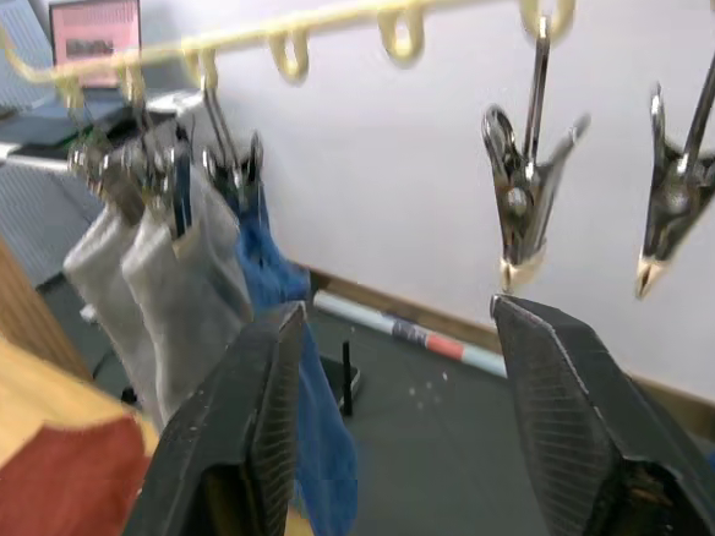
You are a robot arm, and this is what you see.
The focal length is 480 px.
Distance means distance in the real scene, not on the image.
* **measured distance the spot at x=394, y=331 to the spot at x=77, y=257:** 1.080 m
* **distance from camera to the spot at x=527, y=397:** 0.087 m
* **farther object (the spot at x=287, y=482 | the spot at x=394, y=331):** The spot at x=394, y=331
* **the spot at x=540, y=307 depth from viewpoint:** 0.092 m
